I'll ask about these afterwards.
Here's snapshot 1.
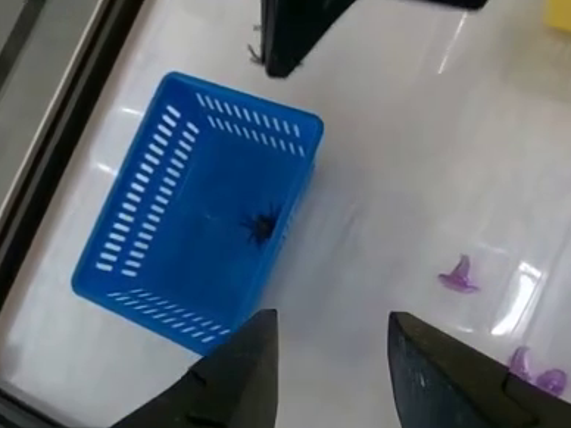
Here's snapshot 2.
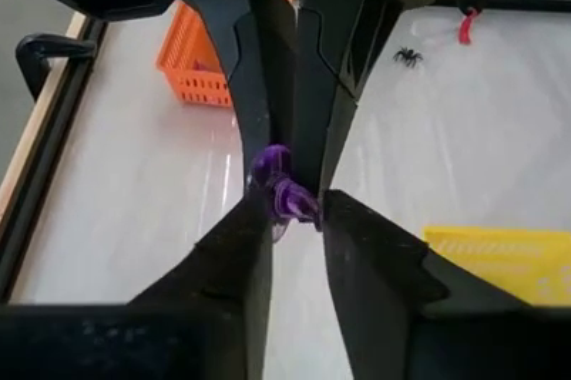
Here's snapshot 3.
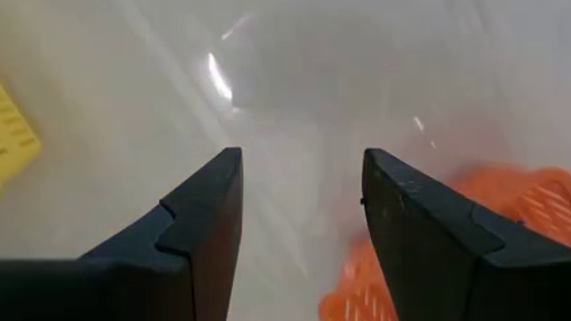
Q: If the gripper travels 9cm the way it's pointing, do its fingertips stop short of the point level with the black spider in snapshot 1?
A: Yes
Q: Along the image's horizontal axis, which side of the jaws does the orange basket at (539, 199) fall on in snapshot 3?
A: Right
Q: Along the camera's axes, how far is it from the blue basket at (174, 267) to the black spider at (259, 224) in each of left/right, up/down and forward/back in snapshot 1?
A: Right: 6.1cm, up: 3.0cm and back: 0.9cm
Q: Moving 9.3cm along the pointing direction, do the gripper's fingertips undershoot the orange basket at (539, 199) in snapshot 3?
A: No
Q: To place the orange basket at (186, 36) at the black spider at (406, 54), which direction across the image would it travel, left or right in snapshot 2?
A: Right
